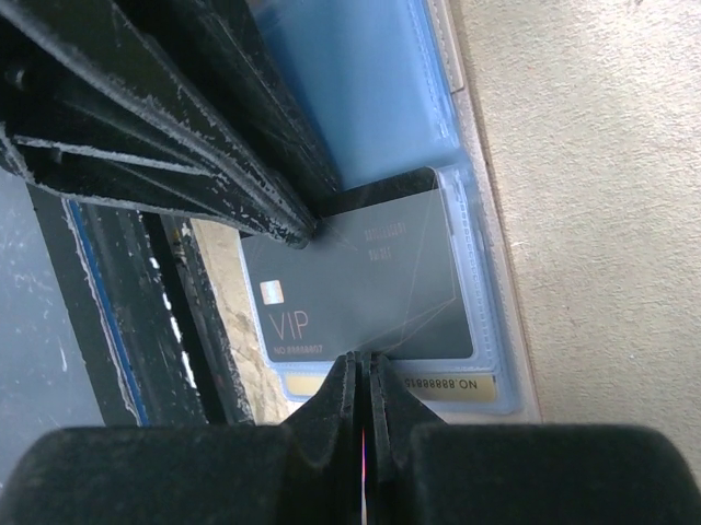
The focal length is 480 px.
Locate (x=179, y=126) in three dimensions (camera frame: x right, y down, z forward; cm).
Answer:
(-3.9, -3.1, 11.1)

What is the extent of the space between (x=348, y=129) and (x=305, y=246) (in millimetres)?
40

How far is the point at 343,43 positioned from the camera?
14.3cm

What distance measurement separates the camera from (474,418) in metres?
0.14

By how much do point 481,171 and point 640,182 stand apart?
40mm

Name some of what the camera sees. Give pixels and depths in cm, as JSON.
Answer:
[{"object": "gold-edged card", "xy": [455, 387], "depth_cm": 14.1}]

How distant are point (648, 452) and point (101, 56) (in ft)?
0.36

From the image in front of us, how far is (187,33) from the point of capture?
4.70 inches

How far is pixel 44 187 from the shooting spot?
141mm

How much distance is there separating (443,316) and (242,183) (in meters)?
0.07

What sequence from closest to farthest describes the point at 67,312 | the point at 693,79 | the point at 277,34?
1. the point at 693,79
2. the point at 277,34
3. the point at 67,312

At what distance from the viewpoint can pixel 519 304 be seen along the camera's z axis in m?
0.13

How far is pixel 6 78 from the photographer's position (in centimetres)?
11.1

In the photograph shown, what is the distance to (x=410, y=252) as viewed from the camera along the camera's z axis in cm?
13.8

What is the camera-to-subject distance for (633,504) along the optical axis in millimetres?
30

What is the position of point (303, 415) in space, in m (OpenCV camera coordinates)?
(-0.009, 0.030, 0.092)

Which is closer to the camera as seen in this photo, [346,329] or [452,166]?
[452,166]

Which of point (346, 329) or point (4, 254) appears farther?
point (4, 254)
